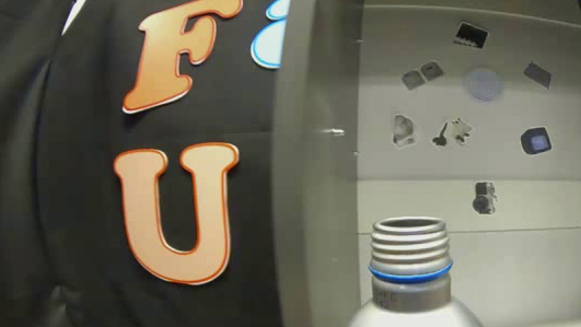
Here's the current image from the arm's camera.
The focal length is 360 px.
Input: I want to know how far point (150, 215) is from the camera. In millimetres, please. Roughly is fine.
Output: 743 millimeters
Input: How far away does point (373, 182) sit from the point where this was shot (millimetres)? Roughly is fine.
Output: 450 millimeters
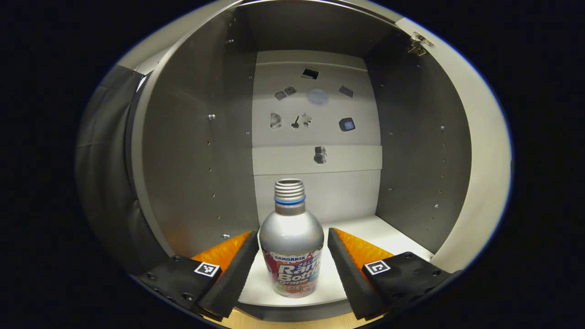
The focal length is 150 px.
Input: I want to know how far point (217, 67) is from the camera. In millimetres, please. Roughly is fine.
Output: 141 millimeters
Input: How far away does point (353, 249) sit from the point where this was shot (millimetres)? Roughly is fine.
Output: 97 millimeters
